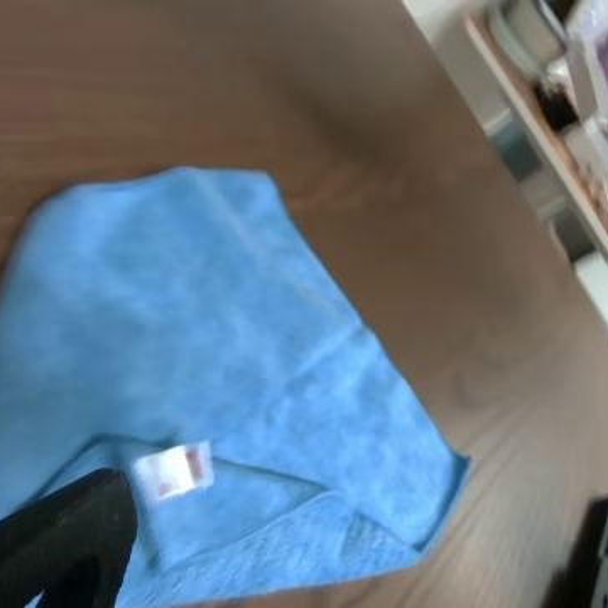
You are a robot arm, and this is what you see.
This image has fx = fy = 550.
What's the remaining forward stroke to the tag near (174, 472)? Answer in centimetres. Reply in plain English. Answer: The forward offset of the tag near (174, 472) from the gripper's fingertips along the gripper's axis is 12 centimetres.
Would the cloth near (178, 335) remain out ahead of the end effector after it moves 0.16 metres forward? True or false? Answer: True
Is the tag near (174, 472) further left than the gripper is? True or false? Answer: True
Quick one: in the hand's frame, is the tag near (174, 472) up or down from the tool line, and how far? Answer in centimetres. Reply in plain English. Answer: In the tool frame, the vertical correction needed to align with the tag near (174, 472) is 11 centimetres down.
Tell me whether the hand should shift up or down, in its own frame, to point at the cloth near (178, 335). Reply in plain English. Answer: For pointing at the cloth near (178, 335), the required vertical shift in the gripper frame is down.
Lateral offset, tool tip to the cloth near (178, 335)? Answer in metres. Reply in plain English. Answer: Measured left/right from the fingertips, the cloth near (178, 335) sits 0.11 metres left.
